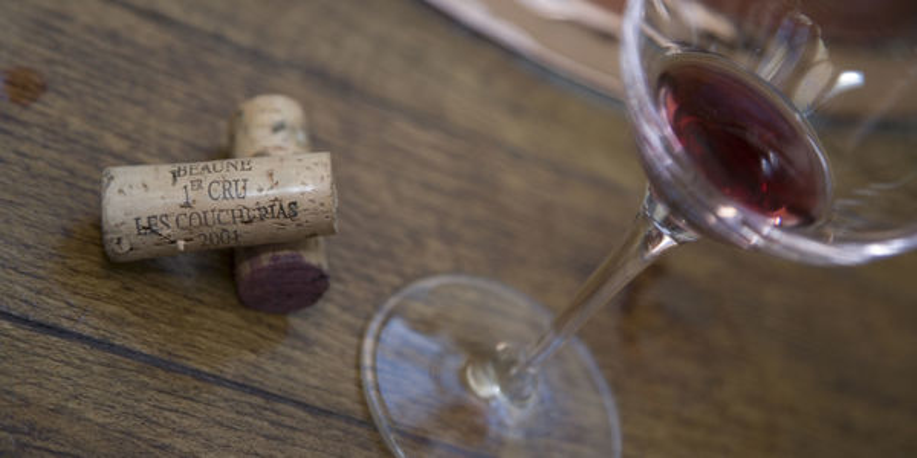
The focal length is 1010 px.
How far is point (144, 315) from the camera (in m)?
0.21
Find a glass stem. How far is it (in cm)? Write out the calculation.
Pixel: (583, 304)
Opposite edges: (485, 396), (671, 217)
Span in the image = √((671 − 485)² + (396 − 217)²) = 258 px
Physical span ≈ 5.8 cm
Distance = focal length × physical span / span in the image = 1010 × 5.8 / 258 = 22.7 cm
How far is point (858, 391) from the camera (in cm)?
30.7
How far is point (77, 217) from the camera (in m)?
0.22
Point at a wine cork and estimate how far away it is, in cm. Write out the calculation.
Pixel: (216, 205)
Opposite edges: (103, 217), (332, 193)
Span in the image = √((332 − 103)² + (217 − 193)²) = 230 px
Physical span ≈ 4.7 cm
Distance = focal length × physical span / span in the image = 1010 × 4.7 / 230 = 20.6 cm
